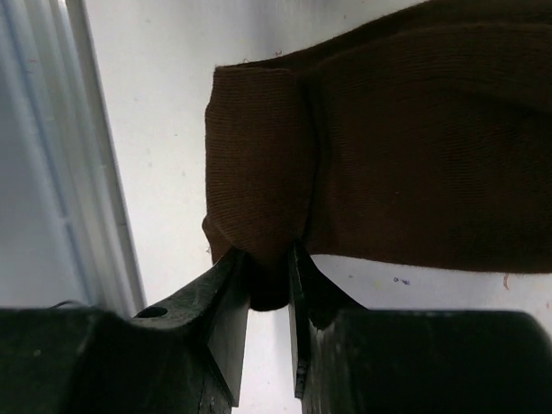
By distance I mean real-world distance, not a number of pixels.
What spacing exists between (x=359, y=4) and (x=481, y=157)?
0.063m

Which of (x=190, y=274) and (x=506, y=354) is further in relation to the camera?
(x=190, y=274)

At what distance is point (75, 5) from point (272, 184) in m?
0.164

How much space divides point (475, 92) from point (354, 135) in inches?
1.56

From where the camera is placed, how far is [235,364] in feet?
0.350

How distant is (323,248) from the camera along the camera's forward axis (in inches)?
5.76

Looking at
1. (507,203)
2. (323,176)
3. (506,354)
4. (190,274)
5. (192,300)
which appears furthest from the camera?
(190,274)

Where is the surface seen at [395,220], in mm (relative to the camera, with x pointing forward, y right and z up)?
(126, 43, -5)

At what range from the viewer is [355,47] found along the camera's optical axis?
0.375 feet

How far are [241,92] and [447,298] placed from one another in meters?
0.107

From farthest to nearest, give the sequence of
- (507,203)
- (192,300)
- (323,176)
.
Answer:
(323,176) > (507,203) > (192,300)

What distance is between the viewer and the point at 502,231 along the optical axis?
109 millimetres

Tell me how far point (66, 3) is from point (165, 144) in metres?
0.096

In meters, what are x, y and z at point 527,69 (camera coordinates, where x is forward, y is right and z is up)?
(0.086, 0.063, 0.034)

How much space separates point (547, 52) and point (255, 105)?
8.0 centimetres

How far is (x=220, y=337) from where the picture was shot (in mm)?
81

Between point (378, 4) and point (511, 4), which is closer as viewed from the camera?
point (511, 4)

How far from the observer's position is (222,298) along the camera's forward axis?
0.284 feet

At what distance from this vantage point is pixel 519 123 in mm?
96

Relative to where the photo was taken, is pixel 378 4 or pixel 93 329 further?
pixel 378 4

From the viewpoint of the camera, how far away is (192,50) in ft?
0.521

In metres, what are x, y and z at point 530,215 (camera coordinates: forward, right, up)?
(0.103, 0.076, -0.003)

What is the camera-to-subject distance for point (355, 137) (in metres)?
0.123
